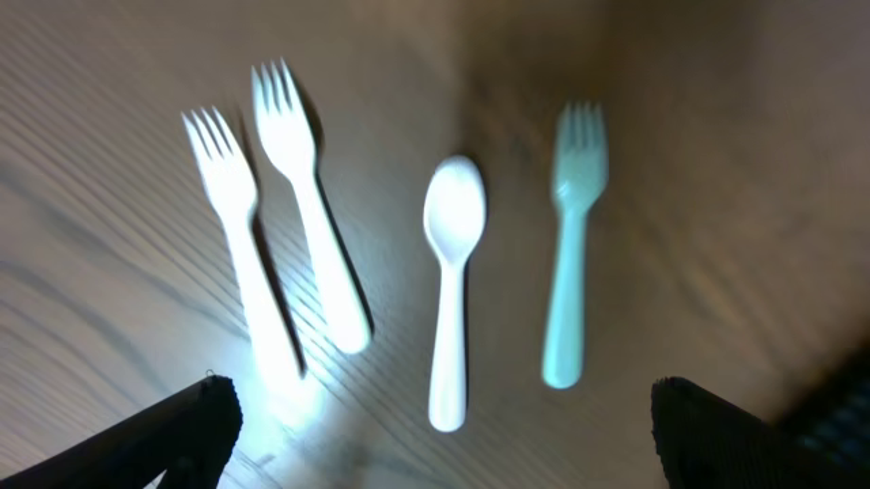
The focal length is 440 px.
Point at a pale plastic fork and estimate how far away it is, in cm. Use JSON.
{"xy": [279, 110], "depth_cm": 23.0}
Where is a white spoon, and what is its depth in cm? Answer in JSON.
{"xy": [454, 209], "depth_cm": 24.0}
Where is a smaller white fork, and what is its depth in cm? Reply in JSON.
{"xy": [227, 177], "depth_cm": 23.9}
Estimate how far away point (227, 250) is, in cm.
24.9
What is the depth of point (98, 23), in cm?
22.7
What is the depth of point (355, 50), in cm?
23.2
